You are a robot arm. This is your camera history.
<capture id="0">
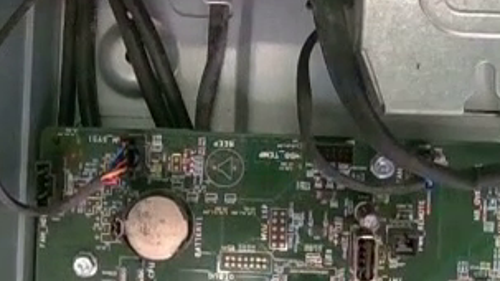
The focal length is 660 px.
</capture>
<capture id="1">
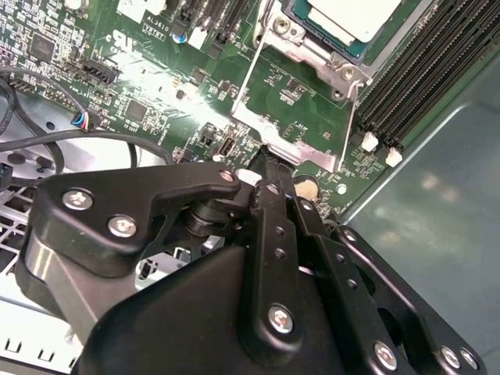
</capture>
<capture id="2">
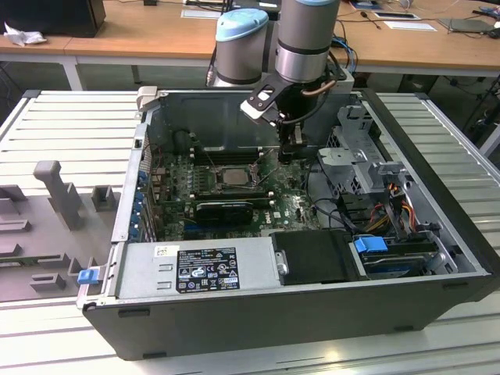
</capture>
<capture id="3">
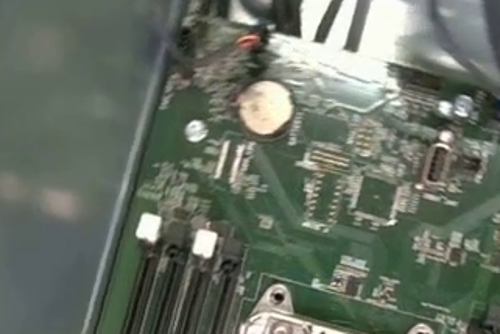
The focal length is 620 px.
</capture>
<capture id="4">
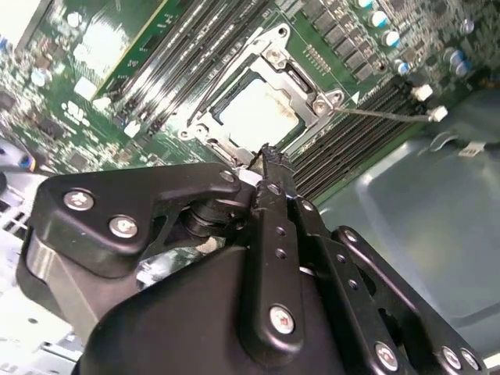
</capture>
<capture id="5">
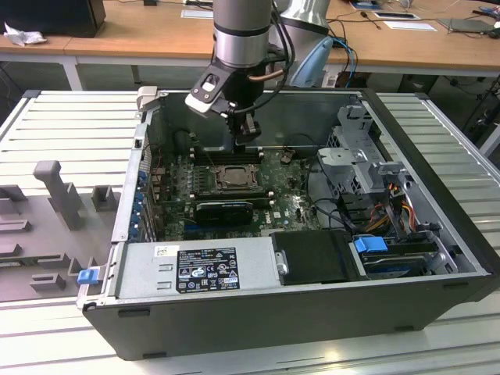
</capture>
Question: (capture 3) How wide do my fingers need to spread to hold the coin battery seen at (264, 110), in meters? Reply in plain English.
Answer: The coin battery seen at (264, 110): about 0.021 m.

